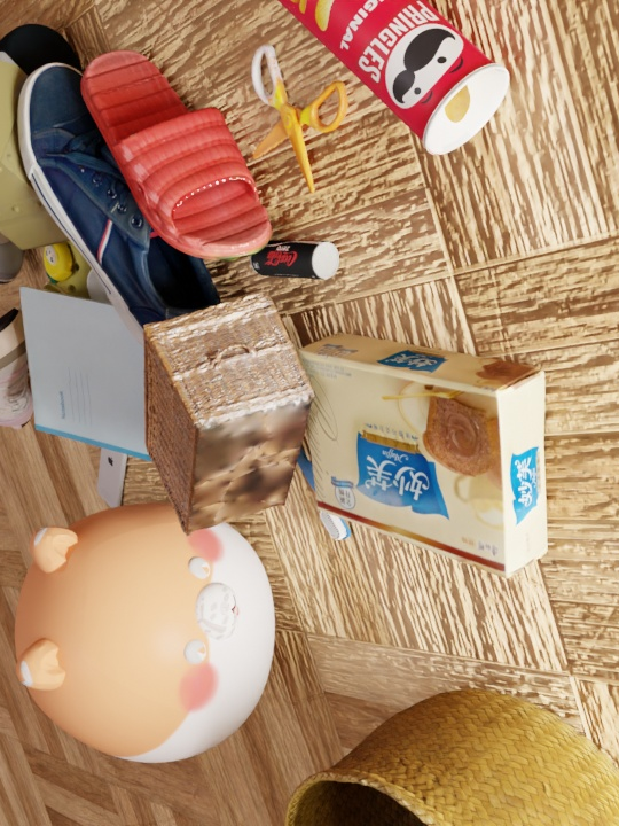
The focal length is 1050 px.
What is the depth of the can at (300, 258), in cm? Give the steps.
Opposite edges: (250, 260), (339, 260)
Physical size across the line of sight ≈ 7.6 cm
Apparent size = 339 - 250 = 89 px
Distance from the camera = focal length · physical size / apparent size = 1050 · 7.6 / 89 = 89.7 cm
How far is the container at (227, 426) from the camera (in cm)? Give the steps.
Opposite edges: (226, 301), (226, 523)
Physical size across the line of sight ≈ 19.6 cm
Apparent size = 523 - 301 = 222 px
Distance from the camera = focal length · physical size / apparent size = 1050 · 19.6 / 222 = 92.7 cm
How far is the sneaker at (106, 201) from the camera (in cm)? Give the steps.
Opposite edges: (27, 77), (183, 315)
Physical size across the line of sight ≈ 26.0 cm
Apparent size = √((183 - 27)² + (315 - 77)²) = 285 px
Distance from the camera = focal length · physical size / apparent size = 1050 · 26.0 / 285 = 95.8 cm
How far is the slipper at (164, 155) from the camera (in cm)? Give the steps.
Opposite edges: (123, 50), (231, 258)
Physical size across the line of sight ≈ 20.3 cm
Apparent size = √((231 - 123)² + (258 - 50)²) = 234 px
Distance from the camera = focal length · physical size / apparent size = 1050 · 20.3 / 234 = 91.1 cm
